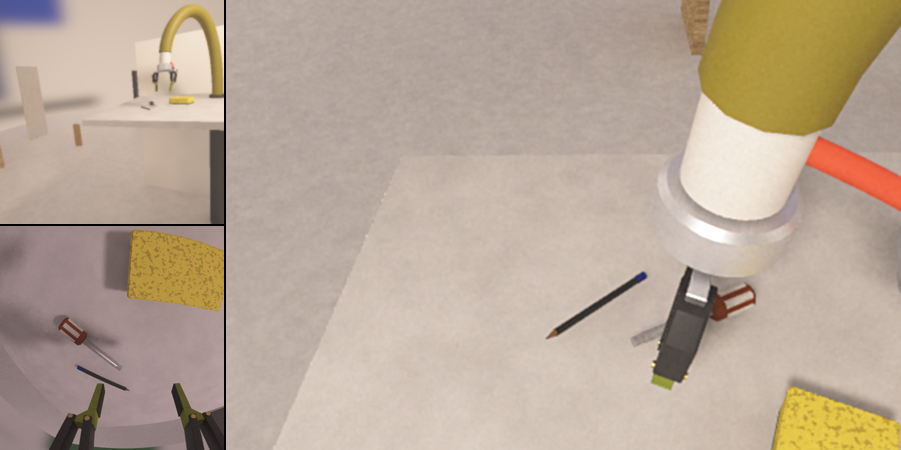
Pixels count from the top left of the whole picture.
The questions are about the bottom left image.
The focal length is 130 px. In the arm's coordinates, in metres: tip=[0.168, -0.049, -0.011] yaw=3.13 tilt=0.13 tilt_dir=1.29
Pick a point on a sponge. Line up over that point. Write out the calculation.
Sponge: at (177, 270)
Where the gripper would land: (138, 346)
Error right in the picture ≈ 0.034 m
Error up in the picture ≈ 0.115 m
Picture right, in the arm's axes = (cos(yaw), sin(yaw)) = (cos(3.13), sin(3.13)) = (-1.000, 0.012)
Picture up, in the arm's axes = (-sin(yaw), cos(yaw)) = (-0.012, -1.000)
Move = error right · picture right + error up · picture up = 0.034 · (-1.000, 0.012) + 0.115 · (-0.012, -1.000) = (-0.035, -0.115) m
New position = tip + move = (0.168, -0.049) + (-0.035, -0.115) = (0.133, -0.164) m
Length of the move = √((-0.035)² + (-0.115)²) = 0.120 m
Lined up already (within 0.02 m)? 0.120 ≥ 0.02, so no
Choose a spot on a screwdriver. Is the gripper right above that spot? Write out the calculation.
Screwdriver: at (80, 338)
Where the gripper would land: (138, 346)
Error right in the picture ≈ -0.080 m
Error up in the picture ≈ 0.025 m
Picture right, in the arm's axes = (cos(yaw), sin(yaw)) = (cos(3.13), sin(3.13)) = (-1.000, 0.012)
Picture up, in the arm's axes = (-sin(yaw), cos(yaw)) = (-0.012, -1.000)
Move = error right · picture right + error up · picture up = -0.080 · (-1.000, 0.012) + 0.025 · (-0.012, -1.000) = (0.080, -0.026) m
New position = tip + move = (0.168, -0.049) + (0.080, -0.026) = (0.248, -0.075) m
Length of the move = √(0.080² + (-0.026)²) = 0.084 m
Lined up (within 0.02 m)? 0.084 ≥ 0.02, so no
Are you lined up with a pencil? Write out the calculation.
Pencil: at (101, 378)
Where the gripper would land: (138, 346)
Error right in the picture ≈ -0.064 m
Error up in the picture ≈ -0.072 m
Picture right, in the arm's axes = (cos(yaw), sin(yaw)) = (cos(3.13), sin(3.13)) = (-1.000, 0.012)
Picture up, in the arm's axes = (-sin(yaw), cos(yaw)) = (-0.012, -1.000)
Move = error right · picture right + error up · picture up = -0.064 · (-1.000, 0.012) + (-0.072) · (-0.012, -1.000) = (0.065, 0.071) m
New position = tip + move = (0.168, -0.049) + (0.065, 0.071) = (0.233, 0.022) m
Length of the move = √(0.065² + 0.071²) = 0.096 m
Lined up (within 0.02 m)? 0.096 ≥ 0.02, so no
